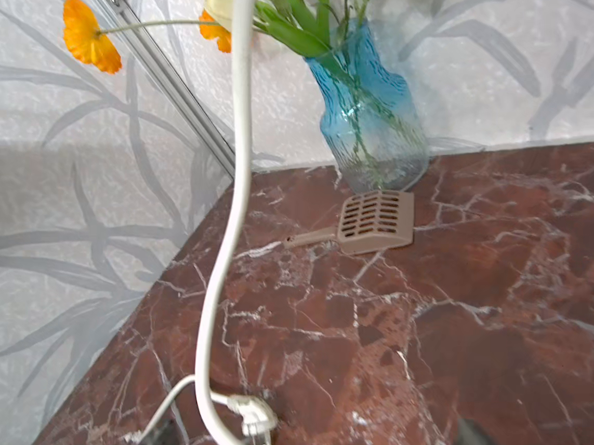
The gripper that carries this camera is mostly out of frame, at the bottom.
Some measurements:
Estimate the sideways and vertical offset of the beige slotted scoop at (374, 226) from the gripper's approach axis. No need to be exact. Right 7 centimeters / down 10 centimeters.
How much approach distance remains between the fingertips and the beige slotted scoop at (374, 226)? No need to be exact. 33 centimeters.
